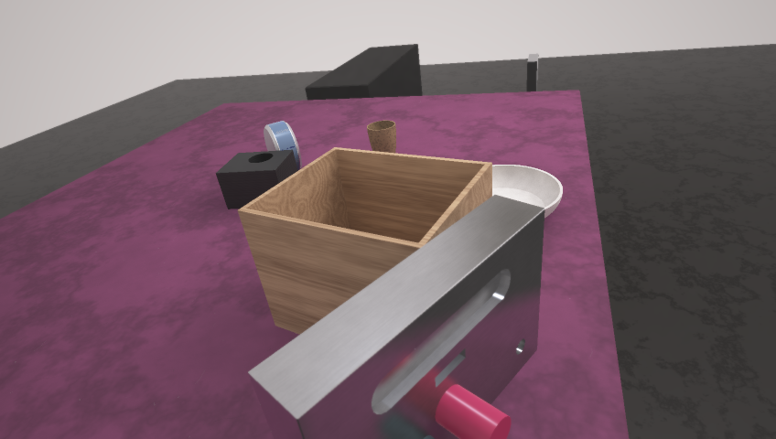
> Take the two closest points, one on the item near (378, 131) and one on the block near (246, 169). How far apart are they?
127 millimeters
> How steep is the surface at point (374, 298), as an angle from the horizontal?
0 deg
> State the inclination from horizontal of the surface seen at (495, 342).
90 deg
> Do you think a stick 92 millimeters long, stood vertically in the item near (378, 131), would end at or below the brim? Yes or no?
no
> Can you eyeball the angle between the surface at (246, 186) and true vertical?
0 deg
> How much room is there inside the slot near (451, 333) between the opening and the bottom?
7 millimeters
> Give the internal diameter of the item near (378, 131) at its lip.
44 millimeters
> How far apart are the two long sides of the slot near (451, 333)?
24 millimeters
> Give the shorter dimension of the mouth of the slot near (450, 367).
8 millimeters
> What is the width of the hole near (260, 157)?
36 millimeters
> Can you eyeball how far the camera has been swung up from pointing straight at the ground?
60 deg
